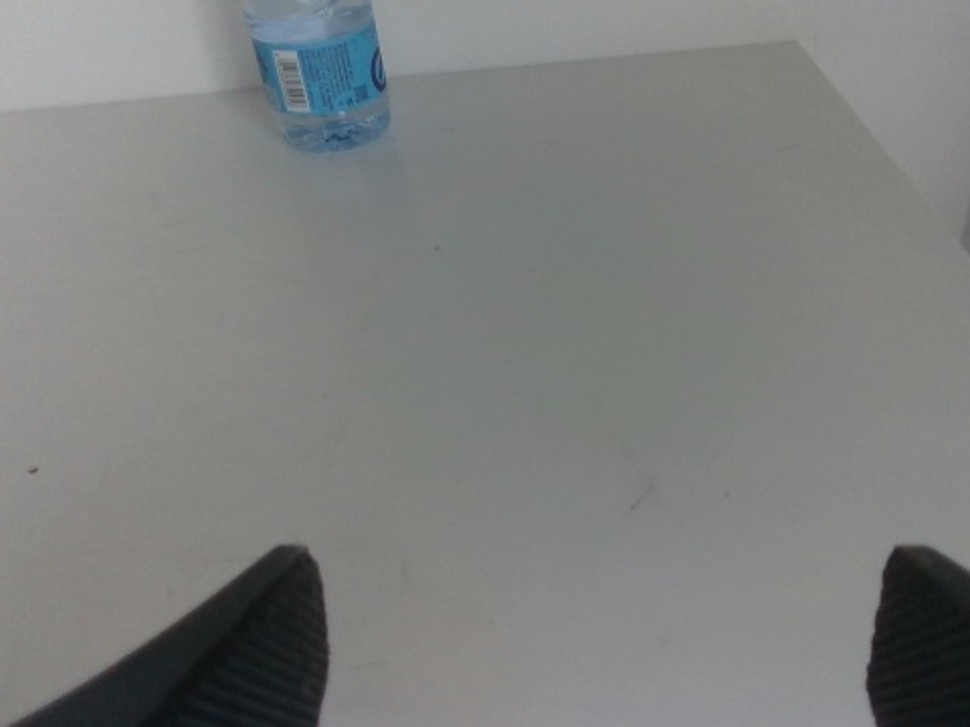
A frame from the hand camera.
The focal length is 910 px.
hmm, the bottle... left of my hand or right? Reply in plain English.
Left!
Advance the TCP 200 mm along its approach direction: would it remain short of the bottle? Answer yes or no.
Yes
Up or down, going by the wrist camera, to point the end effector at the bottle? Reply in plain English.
Shift up, then it points at the bottle.
